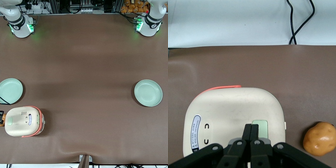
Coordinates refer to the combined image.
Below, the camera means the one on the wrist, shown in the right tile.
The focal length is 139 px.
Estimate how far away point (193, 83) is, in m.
0.47
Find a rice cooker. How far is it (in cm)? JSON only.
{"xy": [231, 114], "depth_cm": 23.5}
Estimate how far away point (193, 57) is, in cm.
48.9
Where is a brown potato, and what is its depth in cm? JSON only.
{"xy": [320, 138], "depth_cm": 32.5}
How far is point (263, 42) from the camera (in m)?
0.48
